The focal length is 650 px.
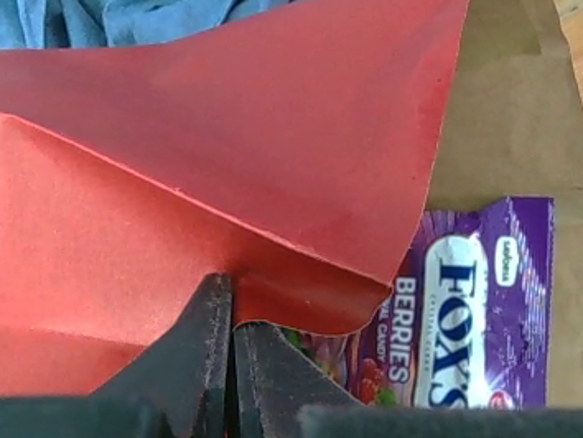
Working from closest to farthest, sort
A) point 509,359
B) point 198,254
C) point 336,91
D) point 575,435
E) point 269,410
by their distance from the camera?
1. point 575,435
2. point 269,410
3. point 198,254
4. point 336,91
5. point 509,359

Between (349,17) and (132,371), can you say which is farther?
(349,17)

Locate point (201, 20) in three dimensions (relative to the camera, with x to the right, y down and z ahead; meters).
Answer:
(-0.055, -0.121, 0.388)

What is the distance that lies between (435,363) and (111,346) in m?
0.217

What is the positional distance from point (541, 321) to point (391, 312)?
0.072 m

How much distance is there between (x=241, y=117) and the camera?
0.162 meters

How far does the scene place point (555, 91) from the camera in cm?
28.7

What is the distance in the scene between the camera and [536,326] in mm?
318

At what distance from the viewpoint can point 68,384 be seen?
14.7 cm

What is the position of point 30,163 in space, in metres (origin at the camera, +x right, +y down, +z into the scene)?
(-0.061, -0.013, 0.146)

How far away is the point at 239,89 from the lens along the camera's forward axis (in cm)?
16.8

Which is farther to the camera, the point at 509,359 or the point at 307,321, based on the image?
the point at 509,359

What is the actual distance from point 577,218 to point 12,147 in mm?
265

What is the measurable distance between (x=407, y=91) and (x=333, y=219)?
45mm

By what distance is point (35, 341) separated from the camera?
0.149m

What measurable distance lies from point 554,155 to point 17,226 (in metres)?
0.247

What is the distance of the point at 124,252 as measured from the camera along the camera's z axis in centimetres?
14.3

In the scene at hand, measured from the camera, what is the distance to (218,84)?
16.9cm

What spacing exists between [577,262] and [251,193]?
0.765 ft

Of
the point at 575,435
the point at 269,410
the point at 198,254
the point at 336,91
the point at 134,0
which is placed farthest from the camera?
the point at 134,0

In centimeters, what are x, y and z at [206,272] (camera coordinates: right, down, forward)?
(-1.9, 1.2, 14.2)

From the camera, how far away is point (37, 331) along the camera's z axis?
14.9 cm

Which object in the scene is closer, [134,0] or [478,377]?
[478,377]
